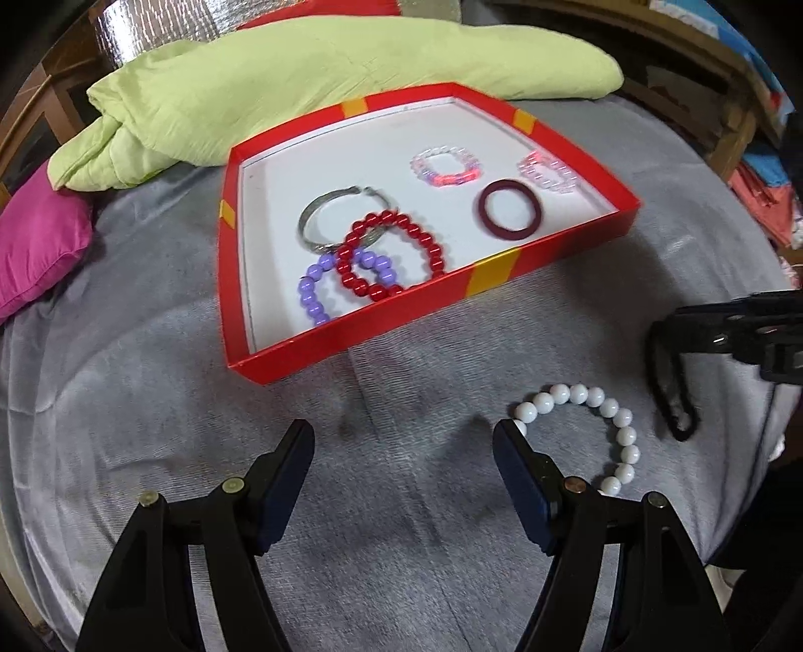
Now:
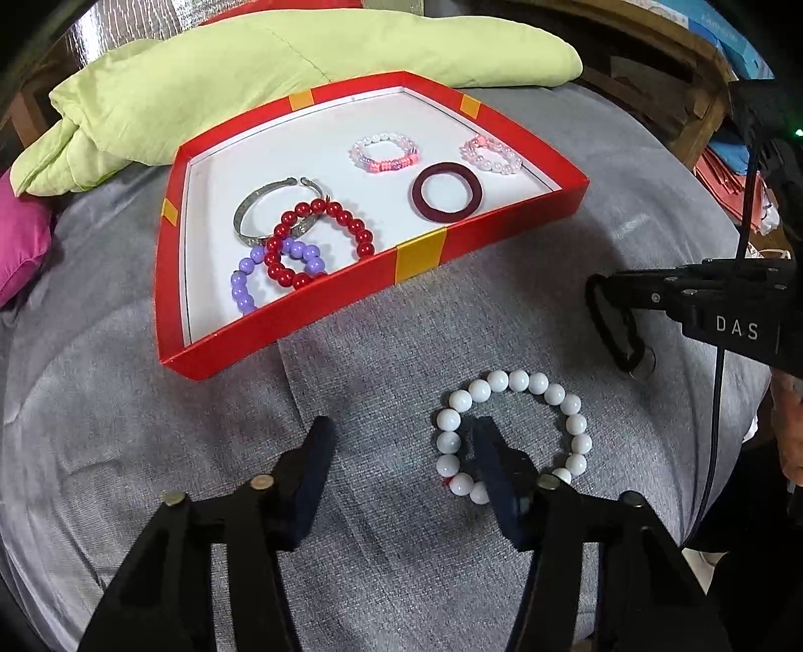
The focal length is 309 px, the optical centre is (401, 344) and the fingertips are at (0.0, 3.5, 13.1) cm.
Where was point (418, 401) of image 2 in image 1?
[488, 413]
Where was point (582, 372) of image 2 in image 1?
[634, 388]
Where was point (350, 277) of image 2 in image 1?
[426, 291]
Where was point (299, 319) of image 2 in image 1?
[372, 329]
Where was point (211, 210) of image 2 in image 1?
[268, 214]
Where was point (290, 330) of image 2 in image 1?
[362, 339]
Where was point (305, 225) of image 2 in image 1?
[374, 235]
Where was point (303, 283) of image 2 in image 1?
[380, 295]
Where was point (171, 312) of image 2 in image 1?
[235, 316]
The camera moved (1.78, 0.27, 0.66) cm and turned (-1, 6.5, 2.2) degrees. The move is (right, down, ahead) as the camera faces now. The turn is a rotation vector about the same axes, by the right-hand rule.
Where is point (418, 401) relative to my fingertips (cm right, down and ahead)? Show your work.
Same point in image 1: (488, 413)
Lens distortion: too large to triangulate
Estimated depth ≈ 13.0 cm
Right of the camera = (x − centre x) × depth / focal length = (418 − 401) × 13.0 / 309 = 0.7 cm
Down from the camera = (y − centre y) × depth / focal length = (401 − 344) × 13.0 / 309 = 2.4 cm
From the fingertips = (right, down, depth) − fingertips = (0.7, 2.4, 13.0) − (0.0, 3.5, 13.1) = (0.7, -1.1, -0.1) cm
Would closing now pinch that exact spot? maybe
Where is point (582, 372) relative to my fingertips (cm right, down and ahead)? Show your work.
Same point in image 1: (634, 388)
Lens distortion: too large to triangulate
Estimated depth ≈ 13.2 cm
Right of the camera ≈ 8.9 cm
Down from the camera ≈ 1.4 cm
From the fingertips = (right, down, depth) − fingertips = (8.9, 1.4, 13.2) − (0.0, 3.5, 13.1) = (8.9, -2.1, 0.1) cm
Would closing now pinch that exact spot? no
